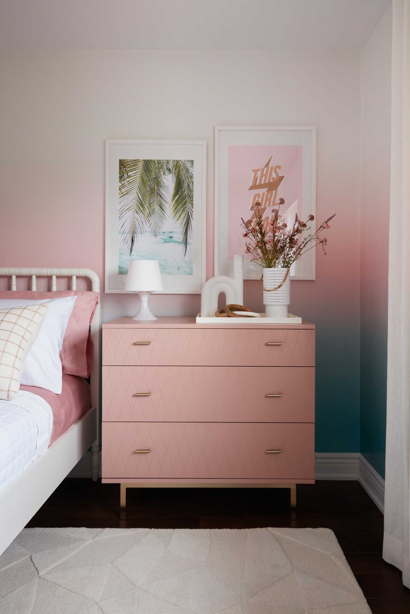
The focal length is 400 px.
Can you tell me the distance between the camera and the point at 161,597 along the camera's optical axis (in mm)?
1384

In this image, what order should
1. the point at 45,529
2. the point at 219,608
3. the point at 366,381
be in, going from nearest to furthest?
1. the point at 219,608
2. the point at 45,529
3. the point at 366,381

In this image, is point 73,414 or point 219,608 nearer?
point 219,608

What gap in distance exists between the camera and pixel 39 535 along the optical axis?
1.75 metres

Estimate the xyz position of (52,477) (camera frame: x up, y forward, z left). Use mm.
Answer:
(-688, 1627, 617)

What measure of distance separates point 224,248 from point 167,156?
2.06ft

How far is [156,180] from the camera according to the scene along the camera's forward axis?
2338 mm

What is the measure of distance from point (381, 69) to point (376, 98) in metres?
0.14

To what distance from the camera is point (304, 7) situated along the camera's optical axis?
1.96 meters

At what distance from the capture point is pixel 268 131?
2320 millimetres

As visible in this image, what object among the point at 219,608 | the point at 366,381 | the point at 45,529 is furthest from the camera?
the point at 366,381

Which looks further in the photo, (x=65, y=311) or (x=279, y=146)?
(x=279, y=146)

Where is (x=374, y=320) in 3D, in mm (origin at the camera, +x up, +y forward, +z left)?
(-72, 2166, -909)

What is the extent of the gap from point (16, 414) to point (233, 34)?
2.16 m

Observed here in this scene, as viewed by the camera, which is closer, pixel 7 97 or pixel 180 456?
pixel 180 456

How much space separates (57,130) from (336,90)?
1.63 metres

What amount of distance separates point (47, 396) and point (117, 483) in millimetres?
664

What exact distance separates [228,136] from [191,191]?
1.24 ft

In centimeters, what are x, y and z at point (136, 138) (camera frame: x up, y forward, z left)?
(98, 235, 40)

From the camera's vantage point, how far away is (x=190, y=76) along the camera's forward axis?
2.33 metres

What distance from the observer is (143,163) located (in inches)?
92.0

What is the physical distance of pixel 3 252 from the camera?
2369 mm

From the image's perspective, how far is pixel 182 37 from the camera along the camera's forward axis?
220cm
